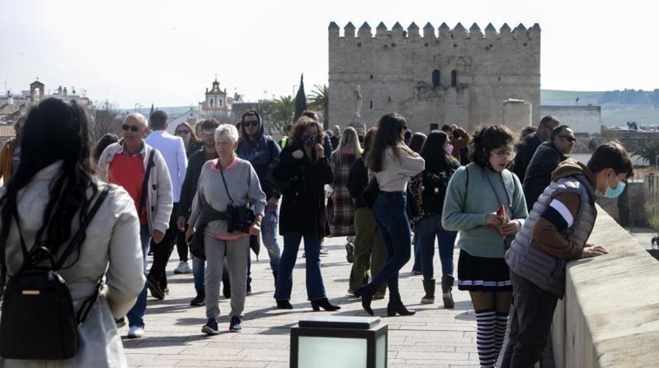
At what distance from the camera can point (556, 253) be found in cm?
932

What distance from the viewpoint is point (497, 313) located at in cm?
1115

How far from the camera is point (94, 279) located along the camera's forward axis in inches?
265

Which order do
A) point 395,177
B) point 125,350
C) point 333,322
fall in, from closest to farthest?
1. point 333,322
2. point 125,350
3. point 395,177

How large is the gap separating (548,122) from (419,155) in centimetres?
202

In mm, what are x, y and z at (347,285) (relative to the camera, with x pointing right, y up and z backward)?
(173, -965, -19400)

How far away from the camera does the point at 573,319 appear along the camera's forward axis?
8.96 metres

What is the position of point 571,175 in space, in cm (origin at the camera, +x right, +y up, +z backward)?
(110, 4, -934)

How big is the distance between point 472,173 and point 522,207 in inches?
21.3

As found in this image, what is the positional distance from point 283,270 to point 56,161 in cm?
973

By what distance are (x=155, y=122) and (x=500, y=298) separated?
805 cm

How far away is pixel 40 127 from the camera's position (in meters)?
6.66

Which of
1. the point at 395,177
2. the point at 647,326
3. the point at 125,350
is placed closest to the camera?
the point at 647,326

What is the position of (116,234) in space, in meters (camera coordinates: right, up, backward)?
(-0.69, -0.16, -6.66)

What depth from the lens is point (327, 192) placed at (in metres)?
24.3

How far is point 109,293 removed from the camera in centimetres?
678

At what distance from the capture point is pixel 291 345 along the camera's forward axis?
7880 mm

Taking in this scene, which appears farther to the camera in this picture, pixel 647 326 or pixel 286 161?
pixel 286 161

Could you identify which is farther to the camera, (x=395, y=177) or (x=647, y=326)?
(x=395, y=177)

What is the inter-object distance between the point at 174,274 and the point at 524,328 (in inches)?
454

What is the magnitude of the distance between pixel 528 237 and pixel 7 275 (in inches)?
134

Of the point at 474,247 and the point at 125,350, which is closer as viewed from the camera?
the point at 474,247

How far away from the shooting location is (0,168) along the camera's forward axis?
662 inches
